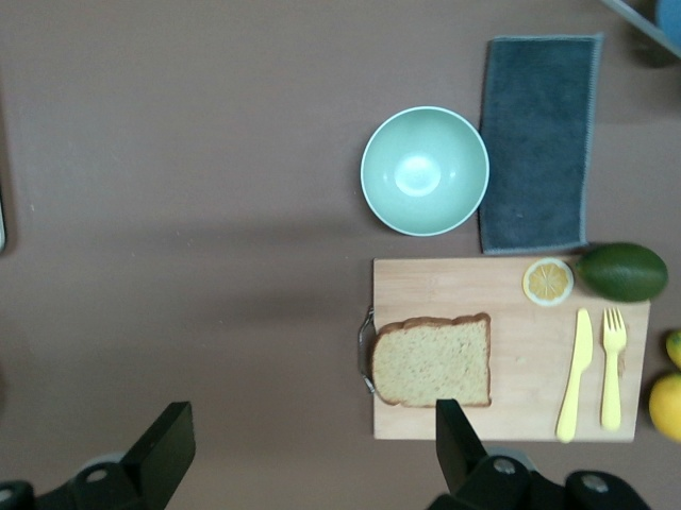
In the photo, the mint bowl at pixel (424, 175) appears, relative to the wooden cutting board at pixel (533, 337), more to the left.
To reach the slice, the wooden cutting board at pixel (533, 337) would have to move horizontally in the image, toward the left.
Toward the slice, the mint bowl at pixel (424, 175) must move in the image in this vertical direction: down.
